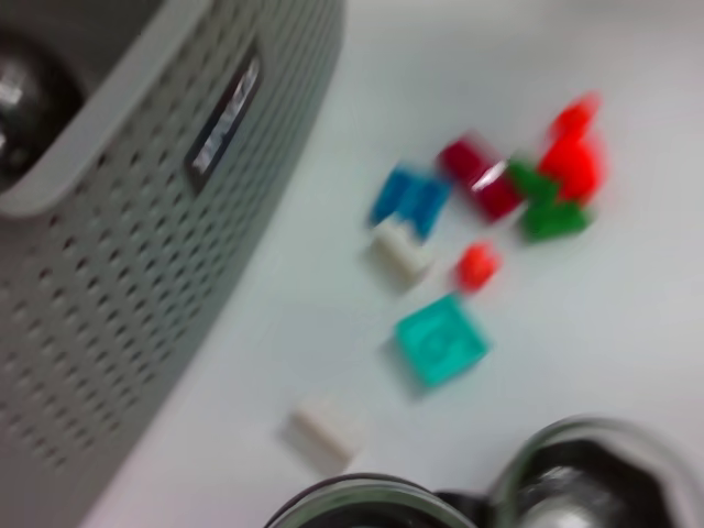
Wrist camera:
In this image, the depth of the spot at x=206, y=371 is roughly 30.3 cm.
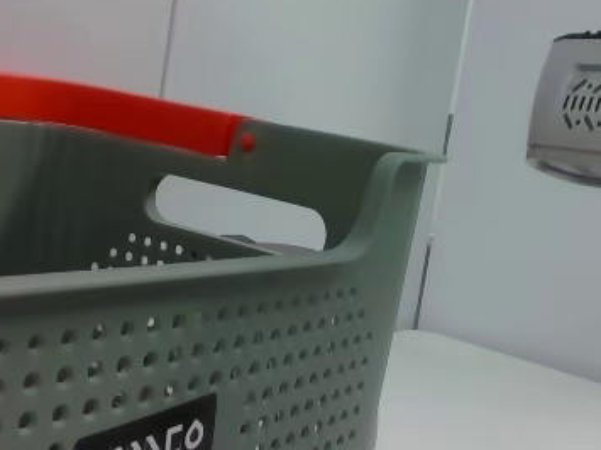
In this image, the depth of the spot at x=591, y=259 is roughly 90.5 cm.
